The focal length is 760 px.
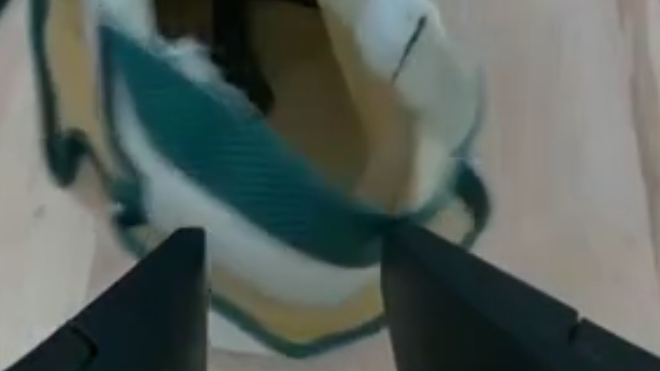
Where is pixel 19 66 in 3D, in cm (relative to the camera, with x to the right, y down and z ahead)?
(-12.6, -4.8, 29.3)

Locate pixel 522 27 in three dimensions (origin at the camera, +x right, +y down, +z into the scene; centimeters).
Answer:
(7.4, -6.2, 30.6)

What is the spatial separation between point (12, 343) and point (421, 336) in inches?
7.84

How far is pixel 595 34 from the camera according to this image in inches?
12.00

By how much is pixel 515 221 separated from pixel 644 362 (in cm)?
20.6

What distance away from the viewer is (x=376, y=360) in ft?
0.831

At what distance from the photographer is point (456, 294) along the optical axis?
85mm

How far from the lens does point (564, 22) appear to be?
307 millimetres

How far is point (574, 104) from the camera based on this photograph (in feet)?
0.960

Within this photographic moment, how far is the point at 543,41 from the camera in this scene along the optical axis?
0.996ft

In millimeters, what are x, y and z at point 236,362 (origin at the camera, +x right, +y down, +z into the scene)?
(-31, 57, 251)

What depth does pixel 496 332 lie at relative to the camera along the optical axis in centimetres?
7.6

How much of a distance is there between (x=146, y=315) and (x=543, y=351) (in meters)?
0.037

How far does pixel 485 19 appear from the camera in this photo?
0.306m

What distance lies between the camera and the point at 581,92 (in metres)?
0.295
